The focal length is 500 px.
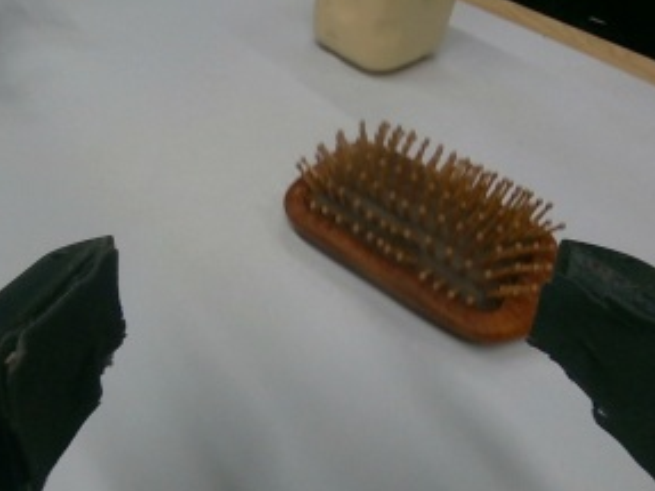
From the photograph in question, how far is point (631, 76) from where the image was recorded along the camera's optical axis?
411 millimetres

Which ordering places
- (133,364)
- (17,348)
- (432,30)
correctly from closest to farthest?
1. (17,348)
2. (133,364)
3. (432,30)

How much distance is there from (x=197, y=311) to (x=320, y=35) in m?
0.258

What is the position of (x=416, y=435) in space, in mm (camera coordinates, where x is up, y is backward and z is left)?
(-70, -190, -32)

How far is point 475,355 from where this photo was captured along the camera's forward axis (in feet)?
0.711

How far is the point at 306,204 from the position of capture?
244 millimetres

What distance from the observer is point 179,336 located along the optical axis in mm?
204

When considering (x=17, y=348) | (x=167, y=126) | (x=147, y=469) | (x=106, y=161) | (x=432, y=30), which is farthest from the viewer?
(x=432, y=30)

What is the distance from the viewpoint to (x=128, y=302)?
21.1 cm

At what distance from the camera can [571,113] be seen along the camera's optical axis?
0.363 m

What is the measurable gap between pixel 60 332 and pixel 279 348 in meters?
0.143

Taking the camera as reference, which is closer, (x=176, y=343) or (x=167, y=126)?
(x=176, y=343)

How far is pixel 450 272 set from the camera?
0.716 ft

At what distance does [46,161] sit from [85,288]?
23.4 cm

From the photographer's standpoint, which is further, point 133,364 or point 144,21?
point 144,21

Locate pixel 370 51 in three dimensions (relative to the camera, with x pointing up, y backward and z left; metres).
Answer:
(0.137, -0.352, -0.030)

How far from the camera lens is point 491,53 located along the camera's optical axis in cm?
41.4

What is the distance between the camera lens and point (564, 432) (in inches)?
7.79

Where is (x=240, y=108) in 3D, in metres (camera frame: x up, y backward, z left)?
(0.091, -0.322, 0.058)

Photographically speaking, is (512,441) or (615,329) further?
(512,441)

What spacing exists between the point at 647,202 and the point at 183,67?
1.017ft

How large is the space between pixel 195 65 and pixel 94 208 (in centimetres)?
15.8

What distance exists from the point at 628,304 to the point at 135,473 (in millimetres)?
158
